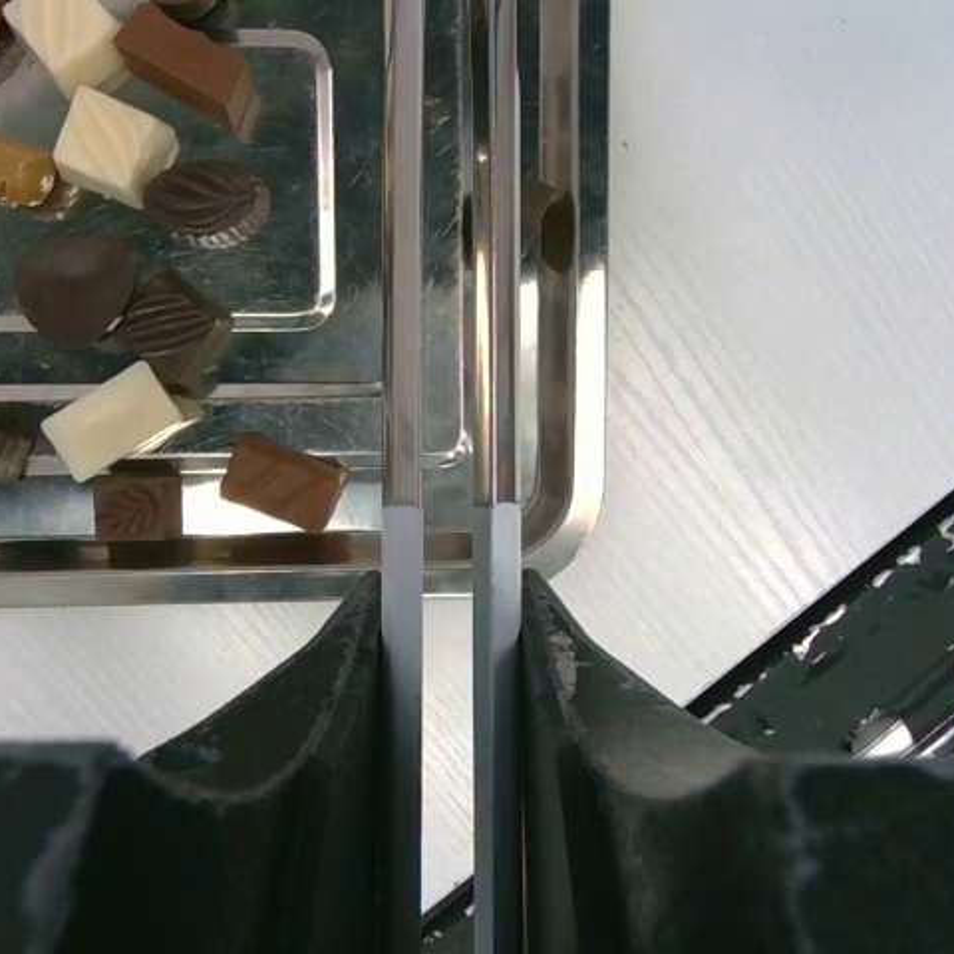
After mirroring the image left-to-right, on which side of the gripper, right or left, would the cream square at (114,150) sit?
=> right
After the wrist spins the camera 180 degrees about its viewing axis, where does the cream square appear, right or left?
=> right
